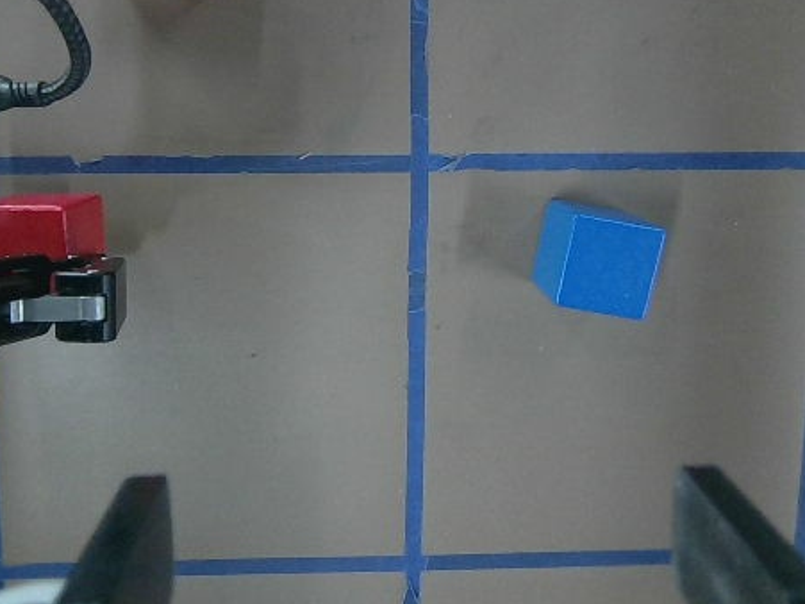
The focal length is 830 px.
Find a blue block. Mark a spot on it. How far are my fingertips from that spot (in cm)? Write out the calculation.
Where the fingertips would meet: at (416, 488), depth ≈ 16.0 cm
Blue block: at (598, 256), depth ≈ 42.3 cm
Forward = object depth - fingertip depth = 42.3 - 16.0 = 26.3 cm
Right of the fingertips ≈ 11.2 cm
Down from the fingertips ≈ -2.4 cm
Total distance = √(forward² + right² + down²) = √(26.3² + 11.2² + (-2.4)²) = 28.7 cm
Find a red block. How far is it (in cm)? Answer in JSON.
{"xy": [56, 226], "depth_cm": 39.1}
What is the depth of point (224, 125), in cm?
45.4
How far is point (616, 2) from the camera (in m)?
0.454
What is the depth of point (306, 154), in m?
0.458
